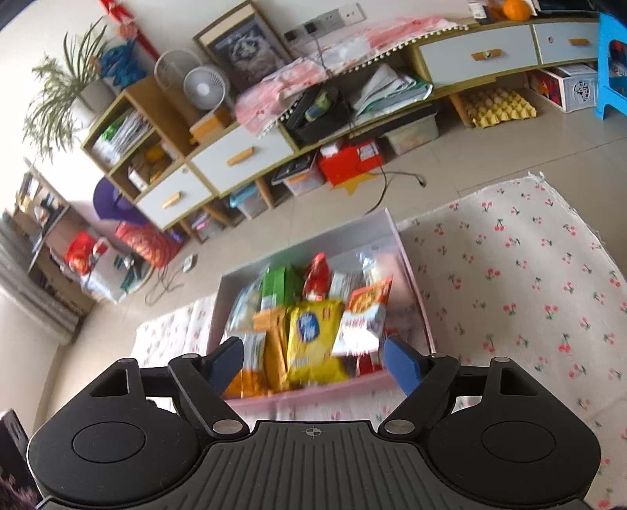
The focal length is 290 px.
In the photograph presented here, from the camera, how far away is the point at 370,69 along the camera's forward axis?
2.812ft

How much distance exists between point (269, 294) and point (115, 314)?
1.808 m

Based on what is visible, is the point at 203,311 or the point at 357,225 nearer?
the point at 357,225

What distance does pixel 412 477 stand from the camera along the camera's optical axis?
0.040 meters

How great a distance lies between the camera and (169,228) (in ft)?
4.422

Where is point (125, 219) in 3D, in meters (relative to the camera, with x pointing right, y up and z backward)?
(-0.944, 0.257, -1.231)

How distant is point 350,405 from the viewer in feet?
0.856

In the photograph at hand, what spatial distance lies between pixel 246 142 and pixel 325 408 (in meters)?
0.954

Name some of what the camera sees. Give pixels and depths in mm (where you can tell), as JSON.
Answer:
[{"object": "cherry-print cloth", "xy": [529, 275], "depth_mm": 238}, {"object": "pink box", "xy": [397, 274]}, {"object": "yellow packet", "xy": [313, 337], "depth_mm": 266}, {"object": "green packet", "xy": [278, 283], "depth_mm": 344}, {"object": "red-and-white packet", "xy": [368, 310], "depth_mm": 244}]

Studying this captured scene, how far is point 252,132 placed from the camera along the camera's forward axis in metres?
0.927

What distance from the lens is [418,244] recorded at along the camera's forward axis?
335 millimetres

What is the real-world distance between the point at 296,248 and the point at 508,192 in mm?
286

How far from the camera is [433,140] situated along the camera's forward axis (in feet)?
3.203

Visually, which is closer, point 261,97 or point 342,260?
point 342,260

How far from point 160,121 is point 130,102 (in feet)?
0.558

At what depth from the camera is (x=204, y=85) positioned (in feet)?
2.901

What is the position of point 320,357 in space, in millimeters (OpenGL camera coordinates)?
(5, -77, -252)

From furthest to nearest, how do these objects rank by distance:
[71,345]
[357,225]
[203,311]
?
[71,345], [203,311], [357,225]
